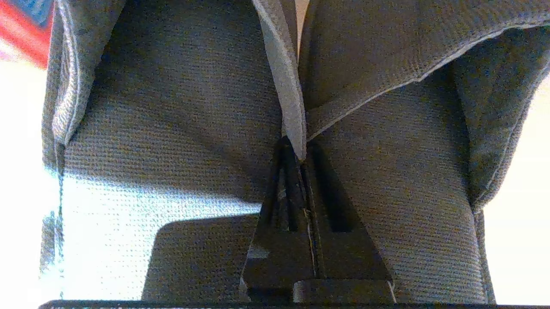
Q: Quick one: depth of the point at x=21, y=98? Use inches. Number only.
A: 7
